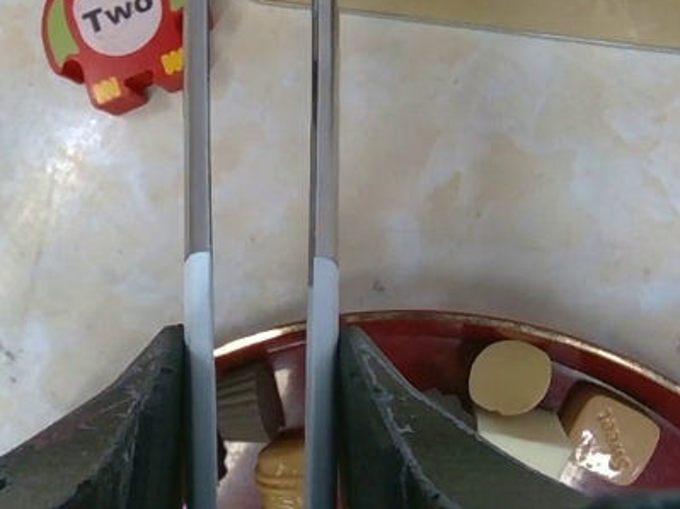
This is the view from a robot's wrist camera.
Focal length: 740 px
> What's the distance from my viewpoint to the tin at pixel (554, 0)? Round it.
21 cm from the camera.
> What's the distance to point (201, 280) from the camera position? Round it.
Looks like 13 cm.
> How far away from the viewer does point (145, 429) sit? Round it.
Somewhere near 9 cm.
> Camera-to-point (46, 164) range? Round it.
The camera is 26 cm from point (46, 164).
